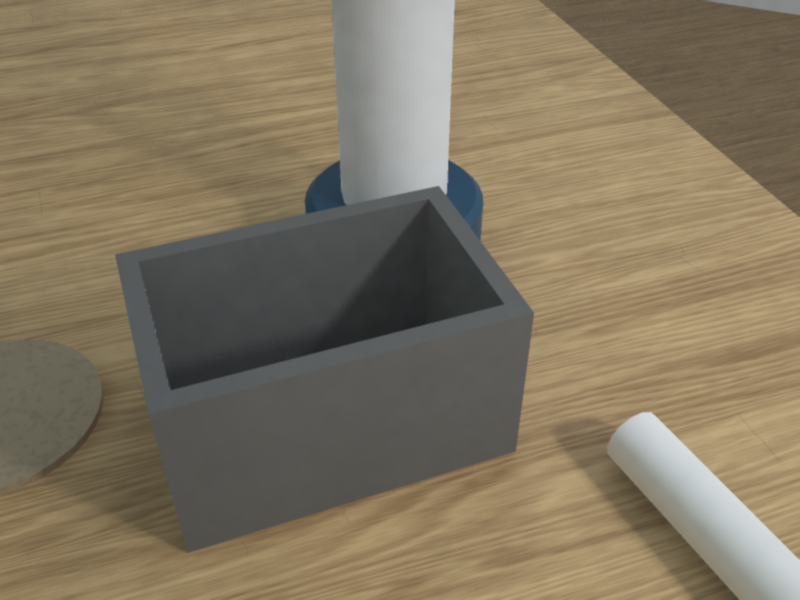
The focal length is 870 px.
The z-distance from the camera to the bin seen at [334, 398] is 12 inches.
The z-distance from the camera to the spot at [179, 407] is 11 inches.
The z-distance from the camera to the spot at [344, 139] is 16 inches.
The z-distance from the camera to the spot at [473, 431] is 14 inches.
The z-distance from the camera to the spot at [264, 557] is 13 inches.
